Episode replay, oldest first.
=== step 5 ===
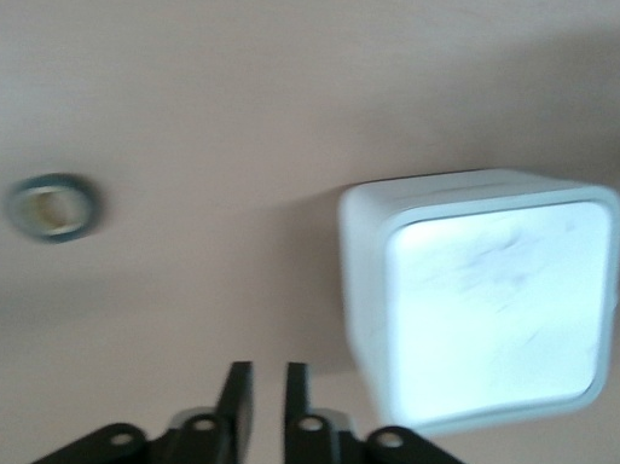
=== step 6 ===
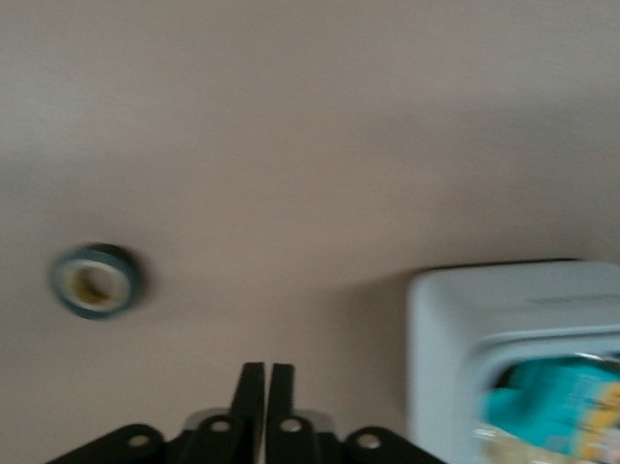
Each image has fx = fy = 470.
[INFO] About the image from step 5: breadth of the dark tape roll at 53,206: 70 millimetres
